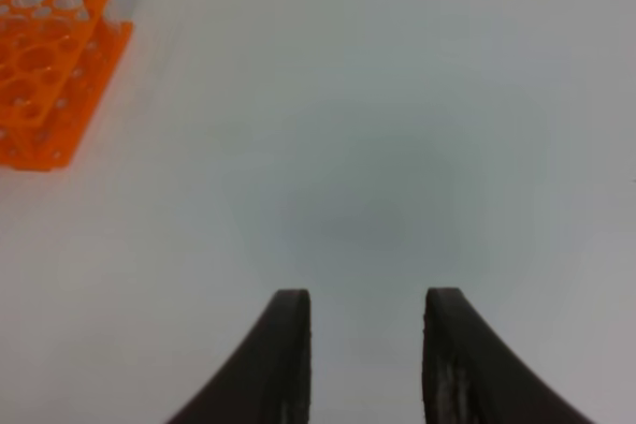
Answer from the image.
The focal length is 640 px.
### which way to nudge the arm for the rack seen at (43, 71), left or right
Reply in plain English.
The rack seen at (43, 71)? left.

### What forward distance along the gripper's axis separates the fingertips from the rack seen at (43, 71)? Reply in plain English.
12.9 inches more.

